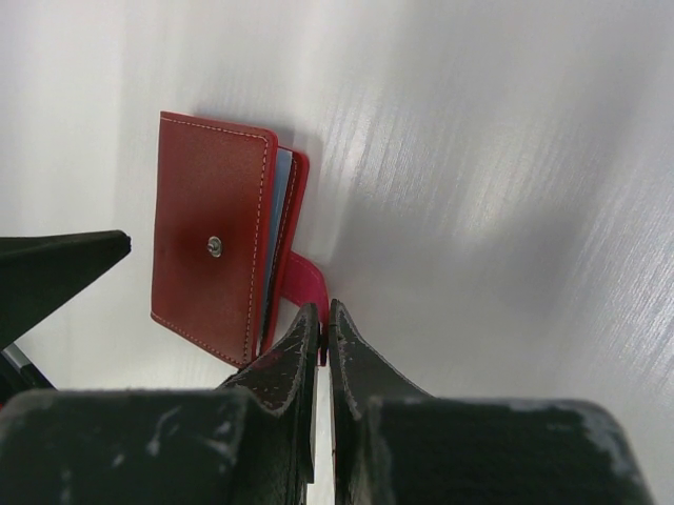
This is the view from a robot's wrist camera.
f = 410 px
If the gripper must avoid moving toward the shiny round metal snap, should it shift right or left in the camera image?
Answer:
right
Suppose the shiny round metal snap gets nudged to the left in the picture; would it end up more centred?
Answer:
no
